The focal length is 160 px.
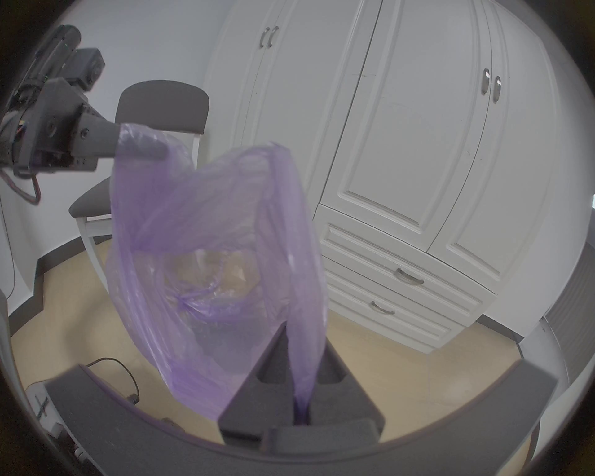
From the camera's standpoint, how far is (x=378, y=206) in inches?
18.27

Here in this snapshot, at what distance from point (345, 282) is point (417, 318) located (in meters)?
0.349

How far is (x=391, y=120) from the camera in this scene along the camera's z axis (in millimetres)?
351

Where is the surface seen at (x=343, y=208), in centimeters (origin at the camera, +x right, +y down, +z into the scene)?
(15.0, -9.8, 51.5)

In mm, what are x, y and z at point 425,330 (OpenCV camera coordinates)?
(546, 392, 515)

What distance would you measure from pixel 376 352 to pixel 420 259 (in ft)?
1.433

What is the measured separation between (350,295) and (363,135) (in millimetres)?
584

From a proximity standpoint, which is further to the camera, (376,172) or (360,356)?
(360,356)

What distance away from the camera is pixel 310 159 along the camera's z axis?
503 millimetres

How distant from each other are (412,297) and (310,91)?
2.616 ft

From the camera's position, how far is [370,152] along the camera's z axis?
415 millimetres

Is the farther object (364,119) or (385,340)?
(385,340)

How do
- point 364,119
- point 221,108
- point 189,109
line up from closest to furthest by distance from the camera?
1. point 364,119
2. point 189,109
3. point 221,108

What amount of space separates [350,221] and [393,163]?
225 mm

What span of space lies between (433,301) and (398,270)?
8.22 inches

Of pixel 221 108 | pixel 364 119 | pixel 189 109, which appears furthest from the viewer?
pixel 221 108

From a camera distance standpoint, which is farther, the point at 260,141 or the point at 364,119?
the point at 260,141

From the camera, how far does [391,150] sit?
15.19 inches

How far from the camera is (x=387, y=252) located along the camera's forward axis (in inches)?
19.43

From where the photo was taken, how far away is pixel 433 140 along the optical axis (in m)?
0.320

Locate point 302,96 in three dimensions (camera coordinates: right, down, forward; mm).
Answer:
(16, -469, 424)

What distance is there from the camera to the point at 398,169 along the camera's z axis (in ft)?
1.302

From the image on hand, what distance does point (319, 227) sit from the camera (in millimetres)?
575
